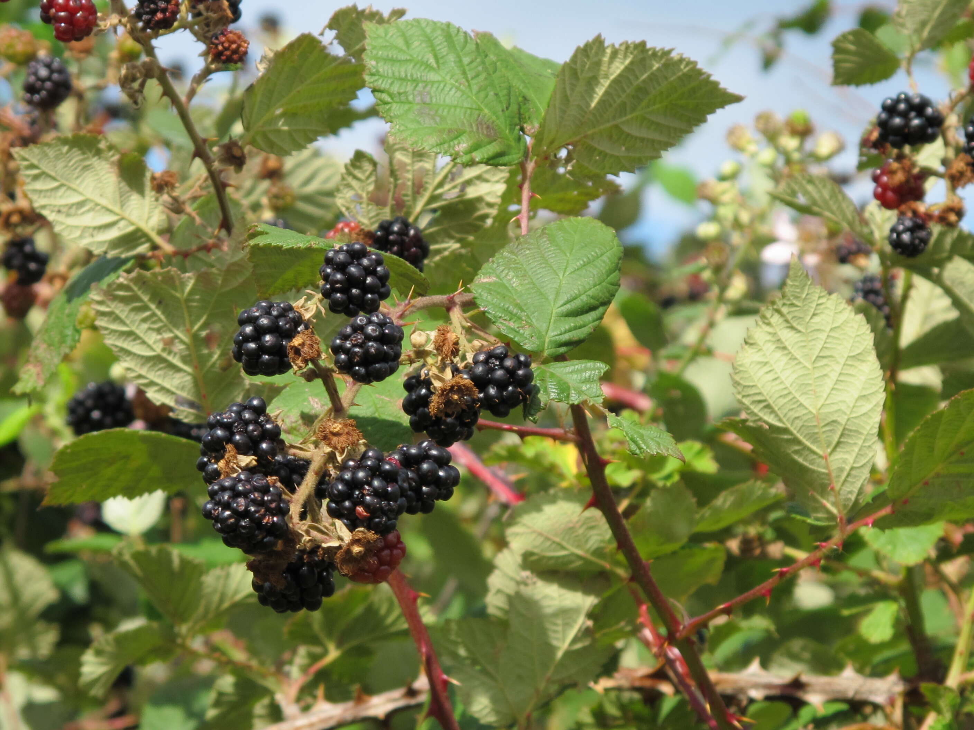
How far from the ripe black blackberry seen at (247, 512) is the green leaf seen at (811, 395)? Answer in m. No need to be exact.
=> 0.16 meters.
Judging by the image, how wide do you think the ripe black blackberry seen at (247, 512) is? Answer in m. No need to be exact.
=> 0.02 meters.
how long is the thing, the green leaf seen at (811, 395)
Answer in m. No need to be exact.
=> 0.07 meters.
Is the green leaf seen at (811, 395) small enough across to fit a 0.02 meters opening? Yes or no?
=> No.
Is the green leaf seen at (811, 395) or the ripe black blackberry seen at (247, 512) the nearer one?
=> The ripe black blackberry.
